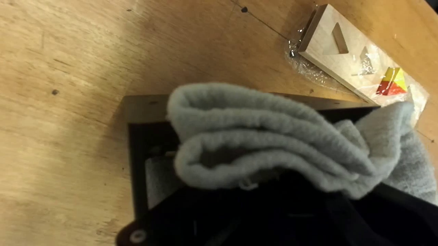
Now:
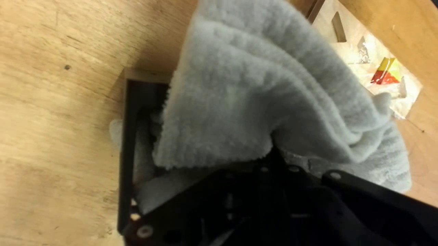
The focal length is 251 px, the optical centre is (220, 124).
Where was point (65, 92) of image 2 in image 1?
[53, 119]
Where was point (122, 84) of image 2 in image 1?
[113, 108]
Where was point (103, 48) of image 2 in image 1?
[93, 70]
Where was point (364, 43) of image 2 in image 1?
[367, 54]
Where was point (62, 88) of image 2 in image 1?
[50, 114]
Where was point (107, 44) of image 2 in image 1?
[97, 65]
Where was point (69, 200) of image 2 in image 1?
[59, 235]
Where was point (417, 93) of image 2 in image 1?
[425, 102]
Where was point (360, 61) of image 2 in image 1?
[364, 72]
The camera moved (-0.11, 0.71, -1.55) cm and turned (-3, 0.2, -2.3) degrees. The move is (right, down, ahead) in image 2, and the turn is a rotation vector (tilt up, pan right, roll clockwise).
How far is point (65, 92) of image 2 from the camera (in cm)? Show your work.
Same point in image 1: (53, 119)
Lens distortion: small
Without the rotation = (53, 119) rotated by (3, -0.2, 2.3) degrees = (52, 99)
Parallax in x = 52 - 65 = -13 px
Pixels from centre = 52 - 220 = -168 px
Depth = (focal length · move right - pixels from centre · move ahead) / parallax = (251 · (-0.11) - (-168) · (-1.55)) / (-13) = (-27.61 - 260.4) / (-13) = -288.01 / (-13) = 22.2 cm
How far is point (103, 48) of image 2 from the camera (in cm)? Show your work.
Same point in image 1: (93, 70)
Lens distortion: small
Without the rotation = (93, 70) rotated by (3, -0.2, 2.3) degrees = (93, 51)
Parallax in x = 93 - 103 = -10 px
Pixels from centre = 93 - 220 = -127 px
Depth = (focal length · move right - pixels from centre · move ahead) / parallax = (251 · (-0.11) - (-127) · (-1.55)) / (-10) = (-27.61 - 196.85) / (-10) = -224.46 / (-10) = 22.4 cm
